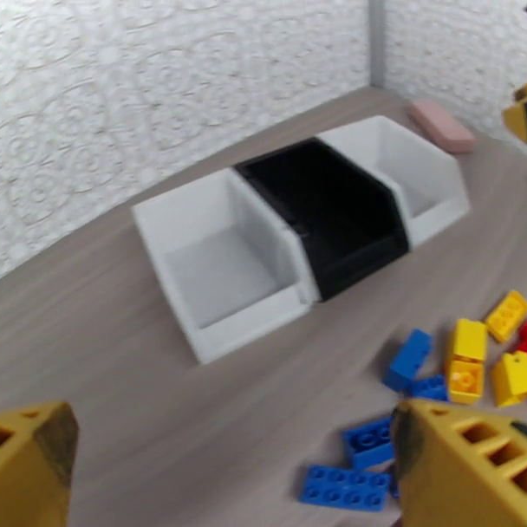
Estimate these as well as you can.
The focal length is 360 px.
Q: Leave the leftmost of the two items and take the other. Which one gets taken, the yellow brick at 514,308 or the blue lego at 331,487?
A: The yellow brick
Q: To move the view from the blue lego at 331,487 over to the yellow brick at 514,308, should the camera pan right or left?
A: Right
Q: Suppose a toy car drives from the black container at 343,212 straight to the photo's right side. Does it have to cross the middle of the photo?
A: No
